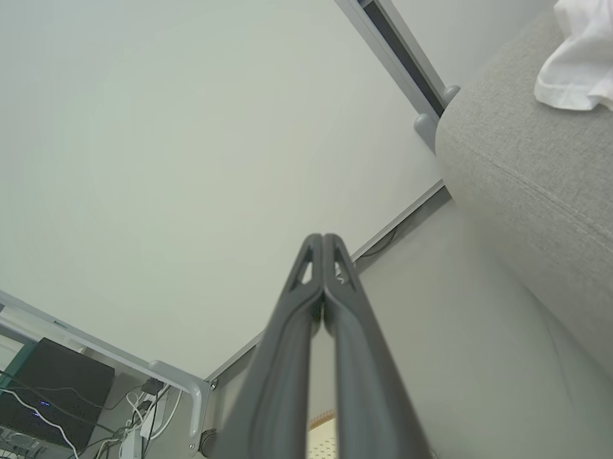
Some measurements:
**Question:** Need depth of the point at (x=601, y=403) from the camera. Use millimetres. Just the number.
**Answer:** 353

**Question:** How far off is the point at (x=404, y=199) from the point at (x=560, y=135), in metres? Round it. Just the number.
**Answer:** 0.52

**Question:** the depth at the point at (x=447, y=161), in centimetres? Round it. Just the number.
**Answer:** 37

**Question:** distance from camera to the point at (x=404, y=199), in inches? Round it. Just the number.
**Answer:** 29

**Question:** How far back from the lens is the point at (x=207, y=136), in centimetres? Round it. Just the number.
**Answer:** 62

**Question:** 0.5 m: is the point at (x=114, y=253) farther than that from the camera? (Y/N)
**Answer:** Y

